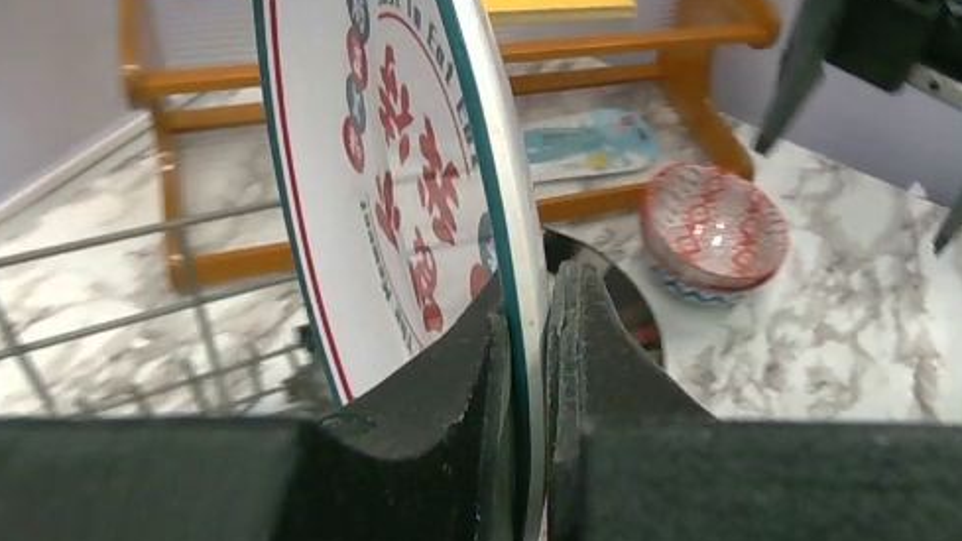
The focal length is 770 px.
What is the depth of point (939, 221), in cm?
76.0
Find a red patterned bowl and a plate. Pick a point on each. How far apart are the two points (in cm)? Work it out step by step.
Red patterned bowl: at (713, 229), depth ≈ 64.6 cm
Plate: at (388, 101), depth ≈ 18.7 cm
Offset across the image ≈ 16.7 cm
Depth offset = 64.6 − 18.7 = 45.9 cm
Total distance = √(offset across the image² + depth offset²) = √(16.7² + 45.9²) = 48.8 cm
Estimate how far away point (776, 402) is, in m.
0.577
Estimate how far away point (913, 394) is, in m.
0.604
